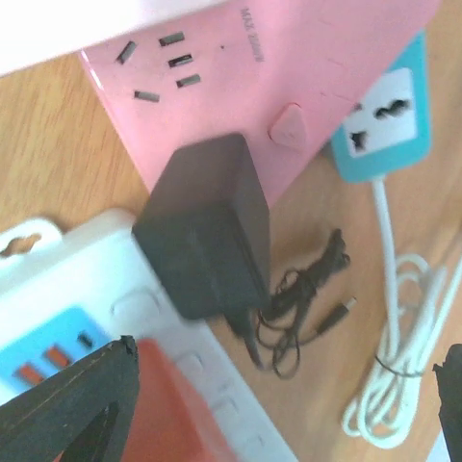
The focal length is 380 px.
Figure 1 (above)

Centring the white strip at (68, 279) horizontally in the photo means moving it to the right.
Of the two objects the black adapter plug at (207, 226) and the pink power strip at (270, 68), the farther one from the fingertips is the pink power strip.
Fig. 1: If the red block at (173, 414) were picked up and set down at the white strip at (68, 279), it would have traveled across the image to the left.
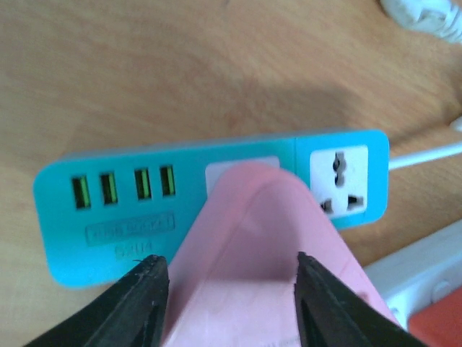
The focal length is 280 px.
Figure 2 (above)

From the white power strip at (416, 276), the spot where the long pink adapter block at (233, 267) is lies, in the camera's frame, 0.110 meters left, 0.031 meters up and 0.075 meters back.
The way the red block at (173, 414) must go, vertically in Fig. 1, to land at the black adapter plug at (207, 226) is up.
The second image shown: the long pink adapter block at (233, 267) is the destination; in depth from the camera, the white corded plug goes closer
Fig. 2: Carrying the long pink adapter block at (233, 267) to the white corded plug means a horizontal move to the right in the frame.
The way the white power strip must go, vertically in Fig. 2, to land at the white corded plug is up.
